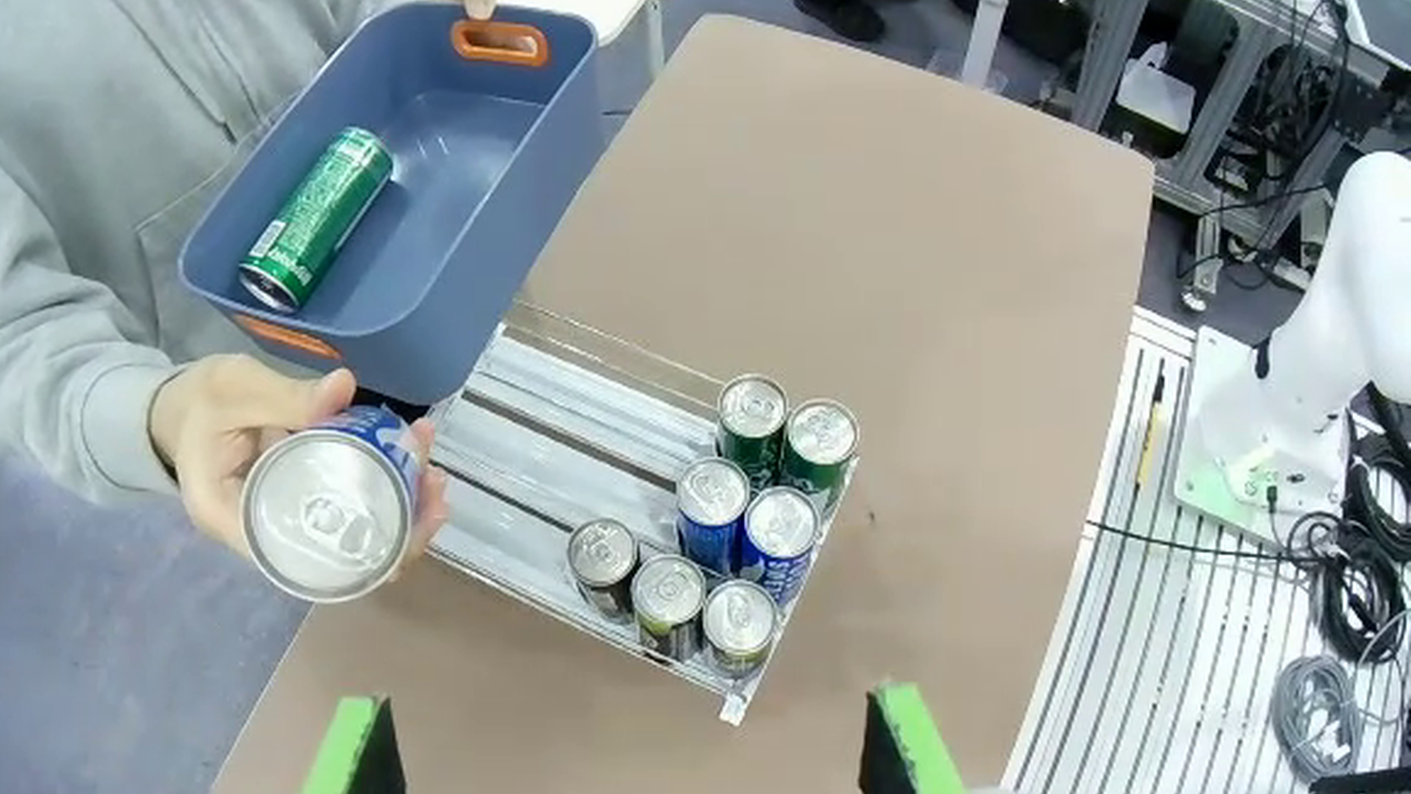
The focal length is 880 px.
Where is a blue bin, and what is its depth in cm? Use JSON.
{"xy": [491, 133], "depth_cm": 62.6}
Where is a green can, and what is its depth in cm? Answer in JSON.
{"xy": [296, 250], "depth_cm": 54.6}
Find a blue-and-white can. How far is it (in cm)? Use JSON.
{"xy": [784, 519], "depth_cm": 59.7}
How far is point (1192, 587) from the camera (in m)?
0.810
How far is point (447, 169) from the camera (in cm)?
62.3
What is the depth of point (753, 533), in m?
0.593
